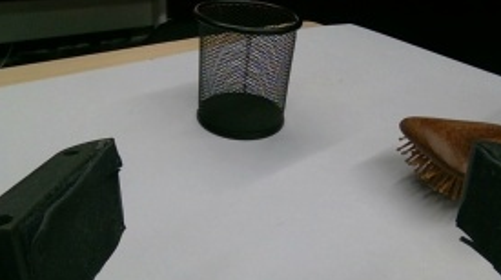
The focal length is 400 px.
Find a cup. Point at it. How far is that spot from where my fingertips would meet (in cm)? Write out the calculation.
Where the fingertips would meet: at (299, 184), depth ≈ 11.4 cm
Cup: at (245, 68), depth ≈ 31.3 cm
Ahead = object depth - fingertip depth = 31.3 - 11.4 = 19.9 cm
Right of the fingertips ≈ -2.6 cm
Down from the fingertips ≈ -7.9 cm
Total distance = sqrt(ahead^2 + right^2 + down^2) = sqrt(19.9^2 + (-2.6)^2 + (-7.9)^2) = 21.6 cm
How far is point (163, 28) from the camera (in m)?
1.215
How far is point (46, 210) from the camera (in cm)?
6.7
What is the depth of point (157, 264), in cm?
23.0
